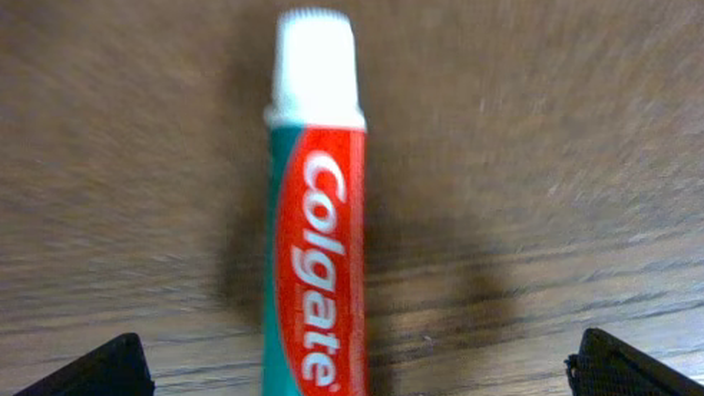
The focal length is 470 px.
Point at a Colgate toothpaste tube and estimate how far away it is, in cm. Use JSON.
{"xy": [314, 362], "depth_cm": 9.3}
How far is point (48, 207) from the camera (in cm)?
11.8
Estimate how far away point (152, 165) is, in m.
0.12
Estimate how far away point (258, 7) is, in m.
0.12
